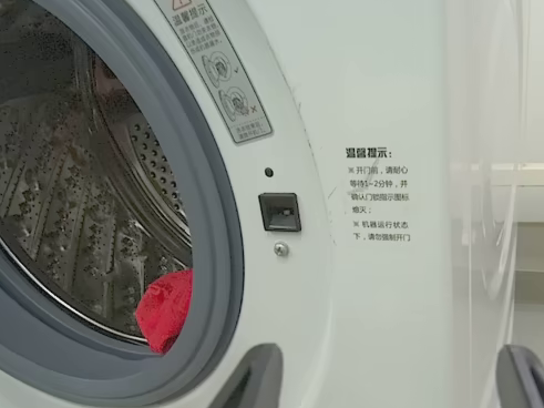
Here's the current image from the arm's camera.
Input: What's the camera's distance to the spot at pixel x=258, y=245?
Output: 31.7 centimeters
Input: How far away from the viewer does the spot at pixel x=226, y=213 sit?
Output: 32.1 centimeters
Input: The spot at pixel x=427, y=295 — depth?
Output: 25.7 centimeters
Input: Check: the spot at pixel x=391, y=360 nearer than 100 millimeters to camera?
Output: no
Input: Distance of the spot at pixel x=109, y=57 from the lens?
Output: 30.9 centimeters
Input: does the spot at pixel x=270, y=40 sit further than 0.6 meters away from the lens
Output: no
